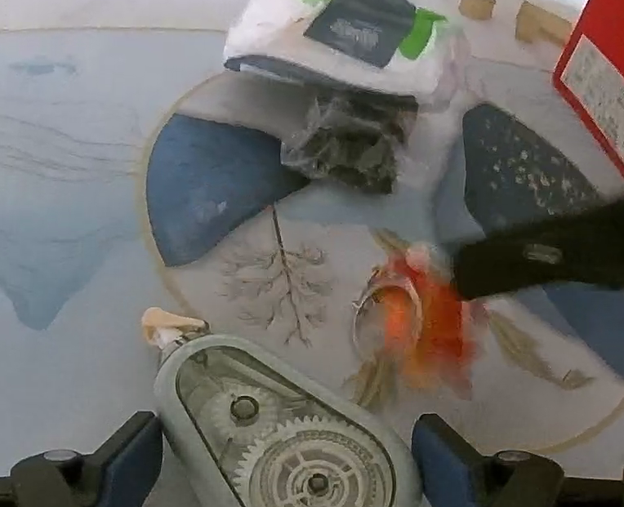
From the viewpoint of this photo, the spot at [327, 6] is 28.4 cm away.
The z-distance from the camera to the spot at [225, 135] is 27.6 cm.
Judging by eye, the spot at [241, 227] is 23.9 cm from the camera.
Between the spot at [64, 7] and the spot at [417, 451], the one closer to the camera is the spot at [417, 451].
distance from the spot at [554, 173] to the spot at [64, 7] is roughly 30.4 cm
The camera is separated from the spot at [331, 9] by 28.3 cm.
The spot at [554, 173] is at a depth of 32.7 cm.
